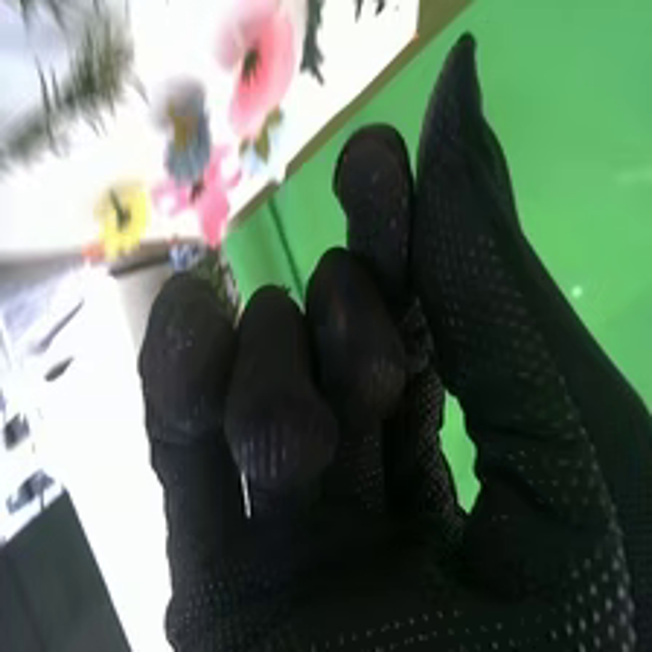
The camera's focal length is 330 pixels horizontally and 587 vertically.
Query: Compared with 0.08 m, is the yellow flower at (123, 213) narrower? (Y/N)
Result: Y
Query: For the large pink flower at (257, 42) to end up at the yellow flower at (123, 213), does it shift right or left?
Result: left
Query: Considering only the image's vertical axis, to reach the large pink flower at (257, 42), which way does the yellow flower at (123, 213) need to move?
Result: up
